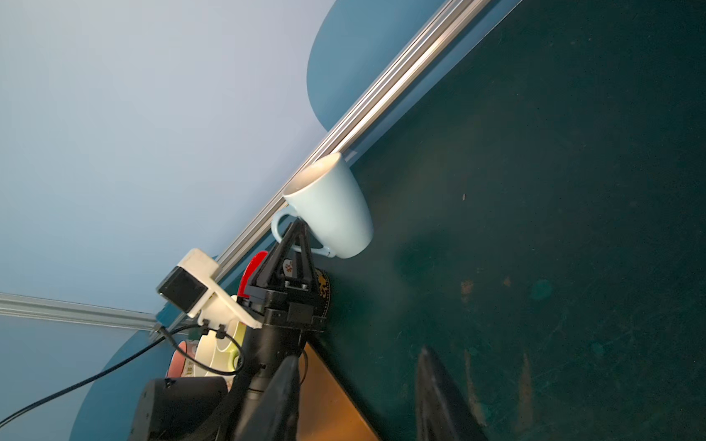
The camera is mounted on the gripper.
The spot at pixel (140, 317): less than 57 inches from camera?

Yes.

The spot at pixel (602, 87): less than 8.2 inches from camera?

No.

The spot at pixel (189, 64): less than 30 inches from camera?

Yes.

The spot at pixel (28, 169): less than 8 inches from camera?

No.

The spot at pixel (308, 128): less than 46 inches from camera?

Yes.

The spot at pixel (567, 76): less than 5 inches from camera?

No.

